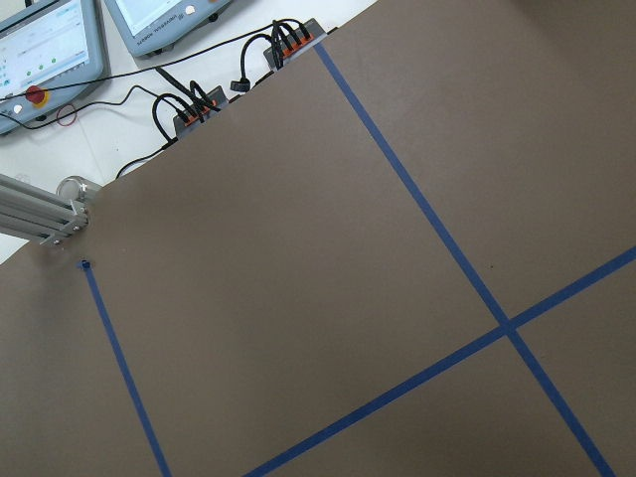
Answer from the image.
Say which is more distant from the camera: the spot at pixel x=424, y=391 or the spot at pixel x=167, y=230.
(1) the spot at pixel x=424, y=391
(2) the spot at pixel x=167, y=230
2
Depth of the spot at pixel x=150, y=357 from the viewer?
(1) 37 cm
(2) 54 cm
2
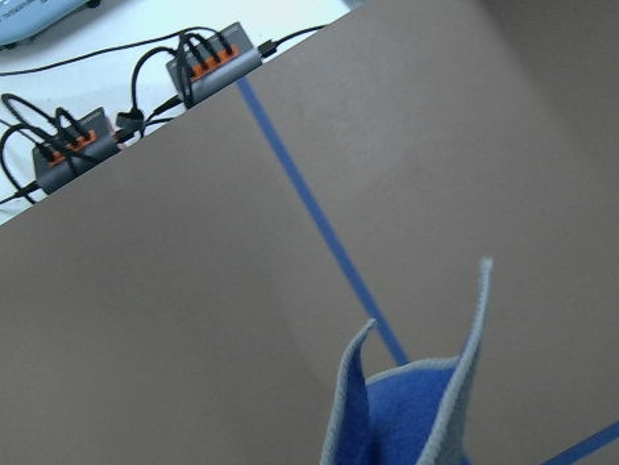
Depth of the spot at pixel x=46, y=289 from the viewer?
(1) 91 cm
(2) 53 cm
2
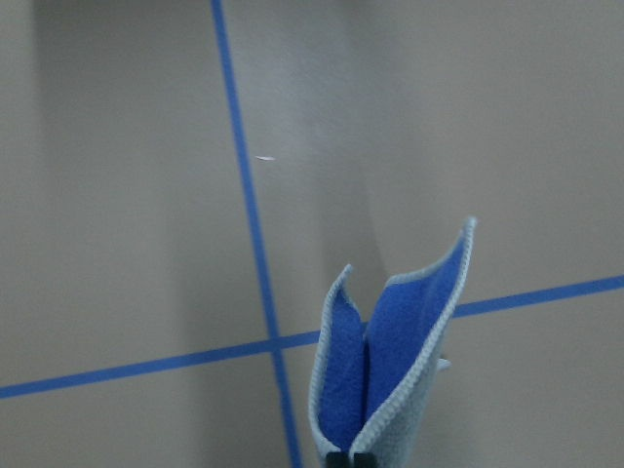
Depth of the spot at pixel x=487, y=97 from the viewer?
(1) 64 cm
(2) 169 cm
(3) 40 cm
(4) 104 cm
3
